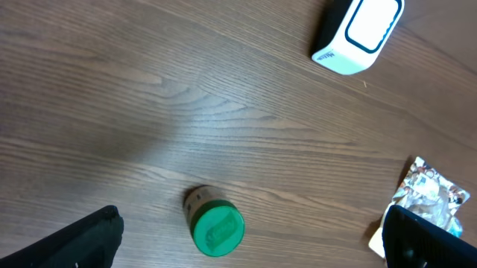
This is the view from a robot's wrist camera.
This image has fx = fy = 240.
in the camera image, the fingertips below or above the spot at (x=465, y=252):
Above
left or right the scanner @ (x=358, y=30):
Right
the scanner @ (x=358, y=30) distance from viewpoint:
35.4 centimetres
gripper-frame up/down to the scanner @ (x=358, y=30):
Up by 5.5 centimetres
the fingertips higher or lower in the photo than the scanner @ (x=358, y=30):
Lower
